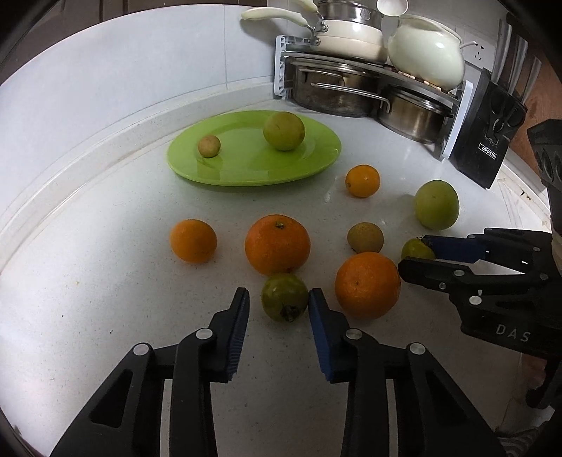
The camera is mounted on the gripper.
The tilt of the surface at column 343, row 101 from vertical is 11 deg.
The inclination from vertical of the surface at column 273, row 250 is 49 deg.
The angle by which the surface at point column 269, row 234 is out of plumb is 73 deg.
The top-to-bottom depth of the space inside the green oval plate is 15 mm.
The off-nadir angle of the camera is 42 deg.
